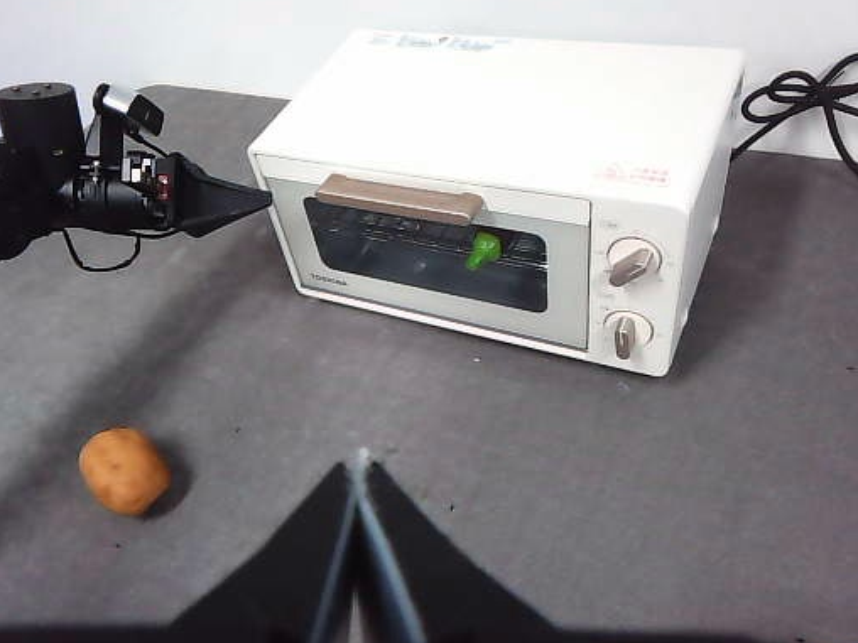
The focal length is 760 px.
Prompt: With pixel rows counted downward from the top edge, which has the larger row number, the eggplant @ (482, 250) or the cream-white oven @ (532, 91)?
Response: the eggplant

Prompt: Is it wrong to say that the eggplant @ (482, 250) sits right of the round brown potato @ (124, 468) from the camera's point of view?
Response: no

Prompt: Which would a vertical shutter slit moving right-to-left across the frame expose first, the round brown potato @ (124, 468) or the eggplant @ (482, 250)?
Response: the eggplant

